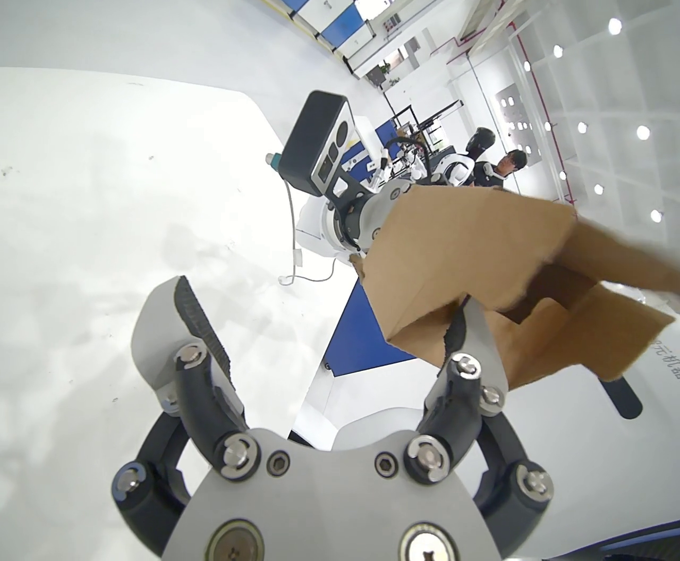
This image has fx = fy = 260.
Question: Depth comparison between pixel x=358, y=348 and pixel x=398, y=46: which is farther? Answer in JSON.
Answer: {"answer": "pixel x=398, y=46"}

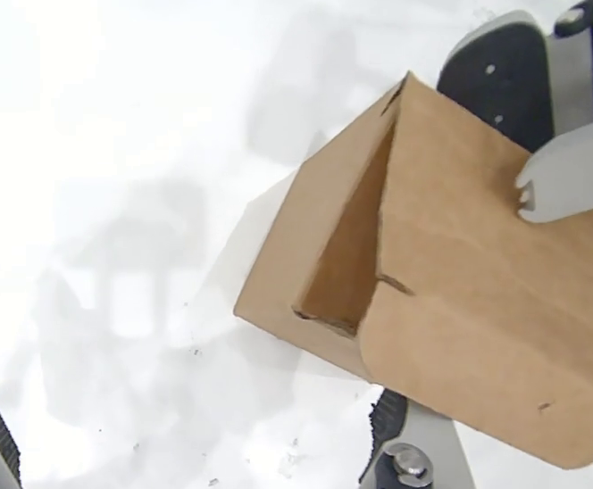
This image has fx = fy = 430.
Question: Depth comparison between pixel x=187, y=261 and the carton seen at x=429, y=297: which is farther? Answer in JSON.
Answer: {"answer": "pixel x=187, y=261"}

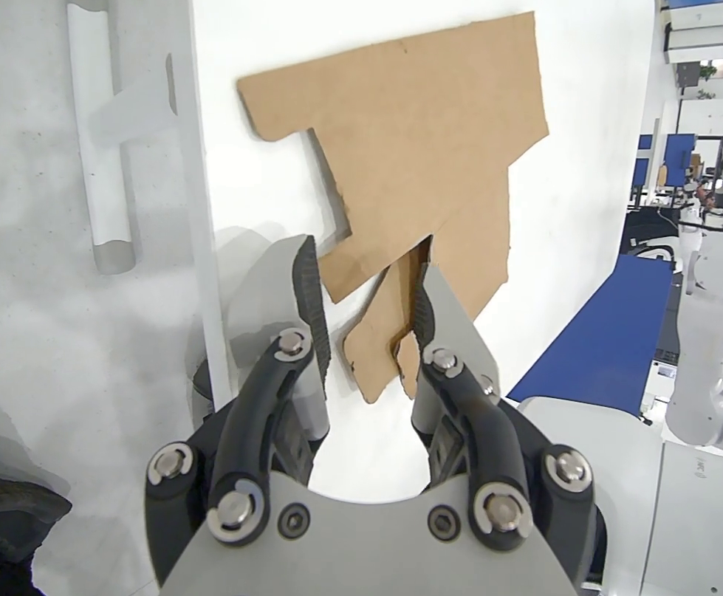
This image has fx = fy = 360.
Question: Depth comparison between pixel x=125, y=412 and the flat carton seen at x=416, y=150: which is farther? Answer in JSON.
Answer: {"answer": "pixel x=125, y=412"}

